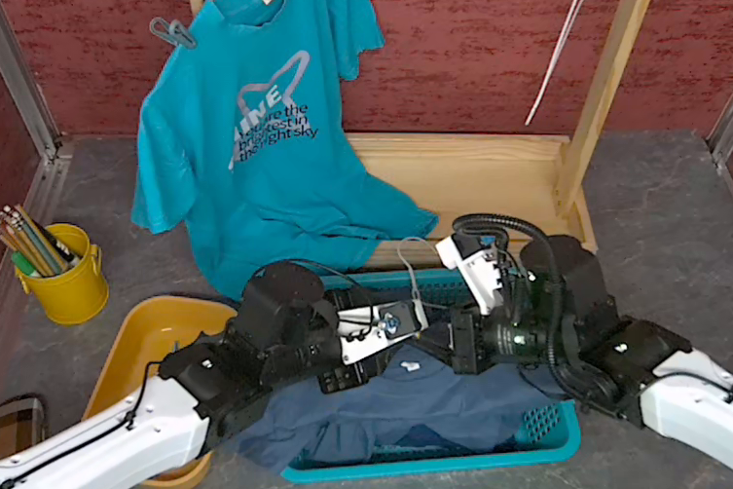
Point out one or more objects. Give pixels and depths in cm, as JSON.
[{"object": "grey-blue t-shirt", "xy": [289, 424], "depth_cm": 78.8}, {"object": "brown transparent case", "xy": [15, 423], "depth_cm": 86.9}, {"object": "grey clothespin on teal shoulder", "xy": [175, 33], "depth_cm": 71.3}, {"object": "teal t-shirt", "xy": [251, 142], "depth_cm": 99.7}, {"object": "teal plastic basket", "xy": [554, 430], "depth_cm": 84.1}, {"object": "yellow tray", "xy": [150, 329], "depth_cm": 96.9}]
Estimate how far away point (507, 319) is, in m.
0.70
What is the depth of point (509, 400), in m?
0.80
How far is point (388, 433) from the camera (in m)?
0.83
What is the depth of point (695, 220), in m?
1.13
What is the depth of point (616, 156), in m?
1.22
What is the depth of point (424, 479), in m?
0.87
